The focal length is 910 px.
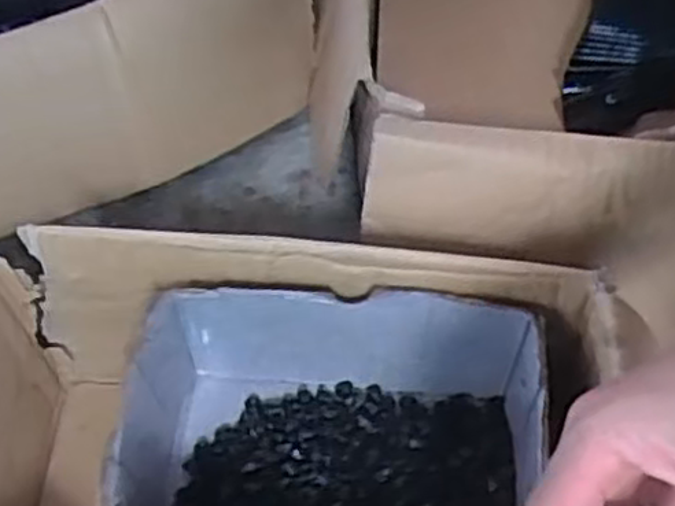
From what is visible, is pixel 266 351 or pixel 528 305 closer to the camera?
pixel 528 305

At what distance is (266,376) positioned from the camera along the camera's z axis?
56.1 cm

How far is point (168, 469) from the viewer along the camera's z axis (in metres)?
0.531

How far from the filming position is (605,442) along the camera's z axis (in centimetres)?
28.7

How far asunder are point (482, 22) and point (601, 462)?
1.998ft

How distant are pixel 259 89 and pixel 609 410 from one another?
457 mm

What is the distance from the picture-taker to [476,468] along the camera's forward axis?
514 mm

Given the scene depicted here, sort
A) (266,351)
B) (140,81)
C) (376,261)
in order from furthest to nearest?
(140,81)
(266,351)
(376,261)

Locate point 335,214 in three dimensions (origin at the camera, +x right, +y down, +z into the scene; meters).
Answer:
(-0.001, -0.028, 0.667)

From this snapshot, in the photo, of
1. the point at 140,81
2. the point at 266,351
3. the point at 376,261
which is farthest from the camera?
the point at 140,81

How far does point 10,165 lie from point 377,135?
26.8 centimetres

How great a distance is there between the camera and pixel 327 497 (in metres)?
0.505

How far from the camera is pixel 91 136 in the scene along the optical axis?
25.45 inches

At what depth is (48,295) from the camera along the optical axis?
1.706 feet

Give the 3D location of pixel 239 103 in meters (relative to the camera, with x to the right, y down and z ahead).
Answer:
(-0.073, -0.111, 0.684)

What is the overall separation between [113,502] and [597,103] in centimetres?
42.4

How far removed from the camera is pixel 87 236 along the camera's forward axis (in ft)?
1.602

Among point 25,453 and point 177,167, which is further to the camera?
point 177,167

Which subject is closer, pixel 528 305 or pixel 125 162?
pixel 528 305

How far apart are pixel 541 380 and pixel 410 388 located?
4.57 inches

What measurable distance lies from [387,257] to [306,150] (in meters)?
0.252

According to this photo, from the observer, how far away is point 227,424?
546 mm

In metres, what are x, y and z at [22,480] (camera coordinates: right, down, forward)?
(-0.173, 0.125, 0.502)
